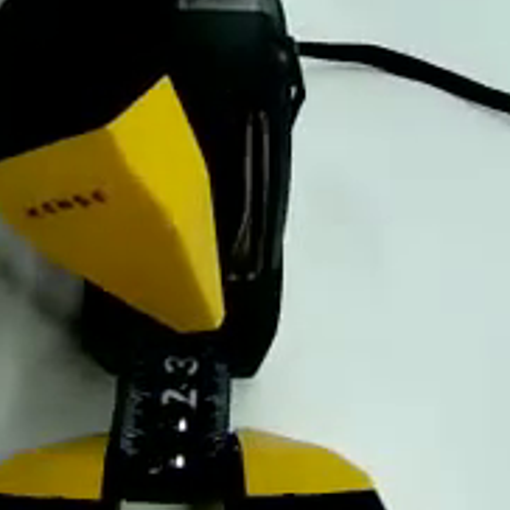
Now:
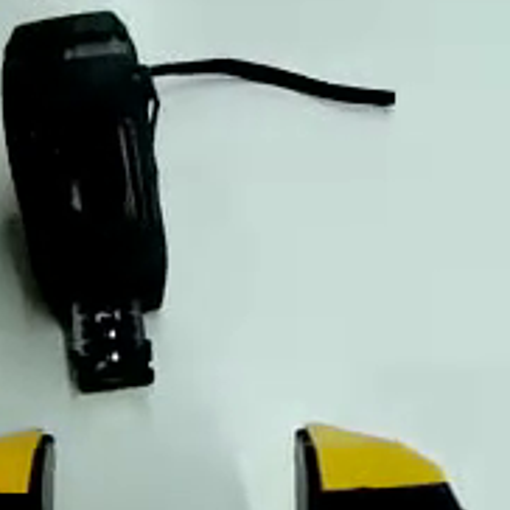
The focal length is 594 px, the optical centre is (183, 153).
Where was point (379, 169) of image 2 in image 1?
out of view
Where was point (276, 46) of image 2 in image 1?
[430, 42]
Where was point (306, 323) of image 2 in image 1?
[439, 384]
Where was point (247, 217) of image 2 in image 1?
[385, 235]
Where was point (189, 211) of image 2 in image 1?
[314, 216]
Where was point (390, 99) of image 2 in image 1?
out of view
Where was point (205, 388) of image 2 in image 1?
hidden
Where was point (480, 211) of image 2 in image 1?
out of view
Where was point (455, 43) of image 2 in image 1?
out of view
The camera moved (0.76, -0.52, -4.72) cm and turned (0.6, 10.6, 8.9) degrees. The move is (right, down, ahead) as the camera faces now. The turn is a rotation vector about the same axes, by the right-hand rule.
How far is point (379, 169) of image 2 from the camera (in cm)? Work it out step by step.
Same point in image 1: out of view, so can't triangulate
Depth: about 25.4 cm
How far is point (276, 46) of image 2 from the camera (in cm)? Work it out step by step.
Same point in image 1: (430, 42)
Lens distortion: too large to triangulate
Depth: about 33.7 cm
